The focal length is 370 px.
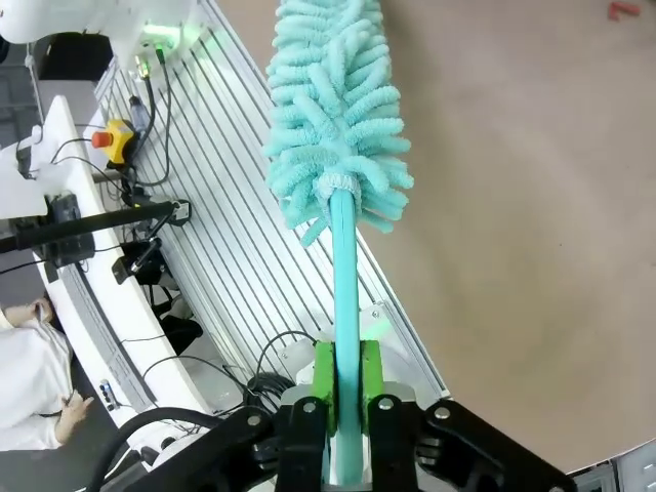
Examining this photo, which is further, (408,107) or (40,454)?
(40,454)

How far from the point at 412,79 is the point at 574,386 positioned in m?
0.363

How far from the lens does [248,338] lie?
0.710 m

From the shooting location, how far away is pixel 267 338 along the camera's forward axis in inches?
26.96

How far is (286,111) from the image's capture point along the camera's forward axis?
0.158m

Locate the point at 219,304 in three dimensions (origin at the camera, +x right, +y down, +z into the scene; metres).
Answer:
(-0.215, 0.103, 0.726)

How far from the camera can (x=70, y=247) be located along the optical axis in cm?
70.1

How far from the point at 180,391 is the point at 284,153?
69.4 cm

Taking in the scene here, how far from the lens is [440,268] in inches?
14.31

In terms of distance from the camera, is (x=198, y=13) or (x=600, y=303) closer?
(x=600, y=303)

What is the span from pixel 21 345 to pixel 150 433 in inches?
29.00

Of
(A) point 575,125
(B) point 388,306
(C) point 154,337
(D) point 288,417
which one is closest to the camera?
(D) point 288,417

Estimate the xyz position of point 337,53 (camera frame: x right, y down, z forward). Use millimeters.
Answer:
(5, -91, 151)

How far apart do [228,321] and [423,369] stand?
1.308ft

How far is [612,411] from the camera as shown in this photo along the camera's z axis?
0.976 ft

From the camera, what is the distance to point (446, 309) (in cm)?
37.0

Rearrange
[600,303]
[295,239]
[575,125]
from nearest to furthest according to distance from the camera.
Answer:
[575,125] < [600,303] < [295,239]

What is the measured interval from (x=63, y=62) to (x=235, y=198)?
5.770ft

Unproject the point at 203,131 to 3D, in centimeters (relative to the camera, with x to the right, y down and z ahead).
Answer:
(-22.9, -22.9, 64.2)

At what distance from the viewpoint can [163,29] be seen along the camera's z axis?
0.560 metres

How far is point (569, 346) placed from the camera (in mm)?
313

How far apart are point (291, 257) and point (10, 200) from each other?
61.5 centimetres

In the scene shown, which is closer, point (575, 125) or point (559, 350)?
point (575, 125)
